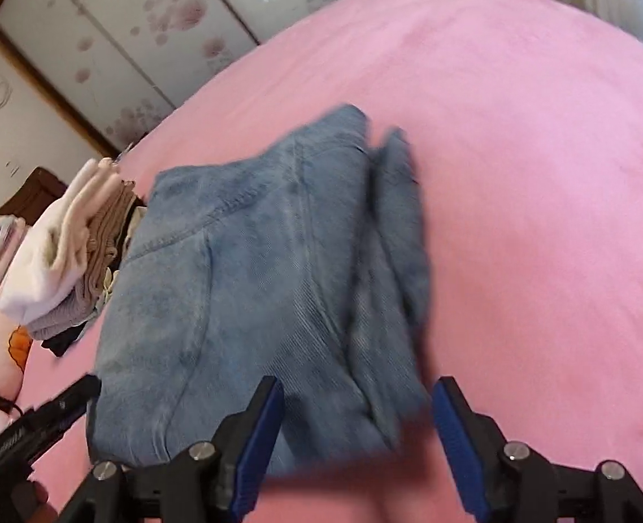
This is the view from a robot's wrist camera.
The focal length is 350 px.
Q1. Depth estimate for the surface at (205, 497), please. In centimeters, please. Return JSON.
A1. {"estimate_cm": 6.1}

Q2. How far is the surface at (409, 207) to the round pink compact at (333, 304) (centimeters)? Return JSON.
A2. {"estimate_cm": null}

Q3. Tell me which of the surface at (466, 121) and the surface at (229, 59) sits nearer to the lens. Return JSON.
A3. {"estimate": "surface at (466, 121)"}

